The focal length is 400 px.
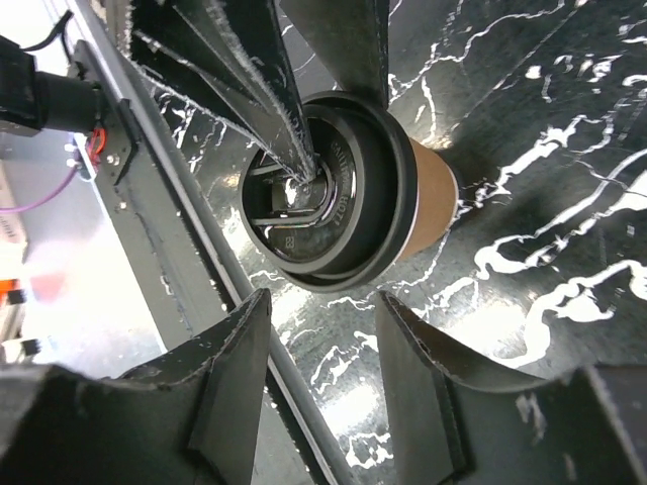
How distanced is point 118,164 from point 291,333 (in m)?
0.306

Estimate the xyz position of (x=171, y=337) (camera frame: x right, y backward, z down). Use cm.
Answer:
(-16.9, -42.7, 9.9)

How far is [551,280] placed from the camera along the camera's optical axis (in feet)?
0.679

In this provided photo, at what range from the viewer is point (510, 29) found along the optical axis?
0.210 metres

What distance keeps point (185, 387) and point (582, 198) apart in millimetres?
206

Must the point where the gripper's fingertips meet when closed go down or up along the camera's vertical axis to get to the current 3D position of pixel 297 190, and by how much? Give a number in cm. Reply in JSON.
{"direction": "up", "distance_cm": 4.4}

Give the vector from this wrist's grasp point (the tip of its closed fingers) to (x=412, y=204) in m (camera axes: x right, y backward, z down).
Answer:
(0.034, -0.001, -0.035)

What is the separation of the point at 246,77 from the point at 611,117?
17.2 centimetres

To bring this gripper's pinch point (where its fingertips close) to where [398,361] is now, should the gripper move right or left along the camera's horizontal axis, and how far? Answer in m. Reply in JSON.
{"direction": "right", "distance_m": 0.020}

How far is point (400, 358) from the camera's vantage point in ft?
0.316

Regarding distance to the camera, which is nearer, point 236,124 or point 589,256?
point 236,124

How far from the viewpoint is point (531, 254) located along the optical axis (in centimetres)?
21.2

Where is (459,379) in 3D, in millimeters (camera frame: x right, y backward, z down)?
(23, -68, 23)

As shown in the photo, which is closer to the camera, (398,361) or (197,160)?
(398,361)

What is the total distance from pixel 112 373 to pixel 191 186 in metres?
0.305

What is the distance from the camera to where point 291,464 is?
0.332 metres

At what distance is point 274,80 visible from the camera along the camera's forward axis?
121 mm

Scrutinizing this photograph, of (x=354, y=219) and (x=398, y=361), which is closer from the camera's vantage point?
(x=398, y=361)

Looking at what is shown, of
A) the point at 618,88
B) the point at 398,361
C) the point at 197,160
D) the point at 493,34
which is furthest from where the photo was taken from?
the point at 197,160

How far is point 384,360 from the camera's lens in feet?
0.405

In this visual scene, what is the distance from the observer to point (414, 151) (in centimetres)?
17.4

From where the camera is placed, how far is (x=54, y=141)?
601 millimetres

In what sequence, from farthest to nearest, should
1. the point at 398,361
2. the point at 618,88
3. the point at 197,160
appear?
1. the point at 197,160
2. the point at 618,88
3. the point at 398,361

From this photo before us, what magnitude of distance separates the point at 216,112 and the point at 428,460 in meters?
0.140

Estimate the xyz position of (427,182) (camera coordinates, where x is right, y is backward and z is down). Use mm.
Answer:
(45, -178, -29)

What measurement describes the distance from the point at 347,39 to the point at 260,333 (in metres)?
0.116

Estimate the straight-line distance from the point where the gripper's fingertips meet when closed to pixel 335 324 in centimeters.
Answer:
15.3
